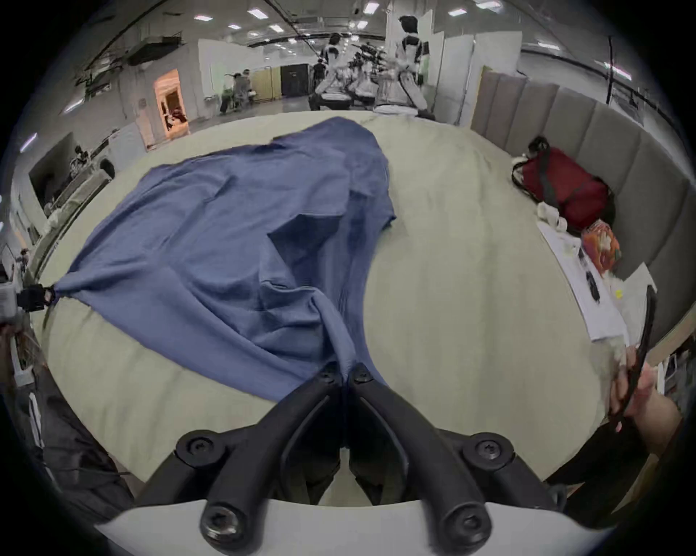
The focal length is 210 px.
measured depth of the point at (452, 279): 165 mm
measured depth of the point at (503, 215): 236 mm
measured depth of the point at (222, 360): 112 mm
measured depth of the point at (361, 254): 180 mm
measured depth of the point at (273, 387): 108 mm
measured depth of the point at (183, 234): 189 mm
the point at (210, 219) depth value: 205 mm
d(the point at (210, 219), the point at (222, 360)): 177 mm
